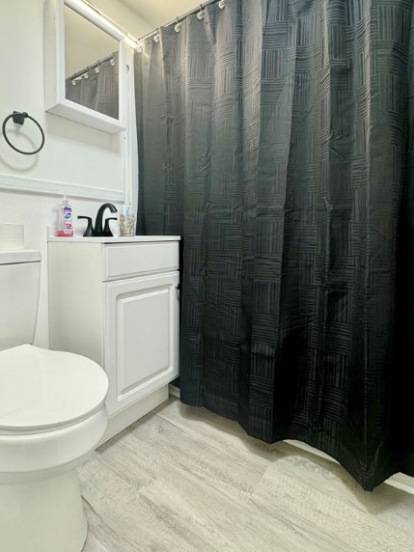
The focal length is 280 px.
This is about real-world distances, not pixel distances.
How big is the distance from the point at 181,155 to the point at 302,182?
626mm

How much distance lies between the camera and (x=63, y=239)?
1150mm

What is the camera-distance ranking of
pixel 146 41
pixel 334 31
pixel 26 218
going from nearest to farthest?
pixel 334 31, pixel 26 218, pixel 146 41

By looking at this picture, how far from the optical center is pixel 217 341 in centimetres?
138

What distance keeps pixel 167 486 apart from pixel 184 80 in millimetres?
1733

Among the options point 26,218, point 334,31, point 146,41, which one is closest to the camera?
point 334,31

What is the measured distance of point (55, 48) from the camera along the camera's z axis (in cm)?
106

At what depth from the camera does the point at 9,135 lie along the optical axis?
105cm

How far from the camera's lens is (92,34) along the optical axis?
1204 millimetres

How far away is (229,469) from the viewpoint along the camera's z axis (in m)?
1.19

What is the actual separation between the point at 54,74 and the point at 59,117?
0.59ft

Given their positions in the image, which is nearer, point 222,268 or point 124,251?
point 124,251

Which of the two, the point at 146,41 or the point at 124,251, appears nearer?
the point at 124,251

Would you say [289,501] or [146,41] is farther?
[146,41]

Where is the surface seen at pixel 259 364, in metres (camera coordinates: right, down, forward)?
(0.20, 0.34, 1.22)

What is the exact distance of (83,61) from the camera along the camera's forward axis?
3.92ft

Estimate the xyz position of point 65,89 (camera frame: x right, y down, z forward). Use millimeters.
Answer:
(-635, -838, 1116)

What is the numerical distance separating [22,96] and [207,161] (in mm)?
856

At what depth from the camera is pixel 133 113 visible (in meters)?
1.52

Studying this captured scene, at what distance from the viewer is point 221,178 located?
1251 millimetres

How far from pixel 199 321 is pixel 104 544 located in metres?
0.79

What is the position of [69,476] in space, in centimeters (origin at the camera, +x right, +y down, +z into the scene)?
(-39, 55, 83)

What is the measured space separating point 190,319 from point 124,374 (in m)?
0.39
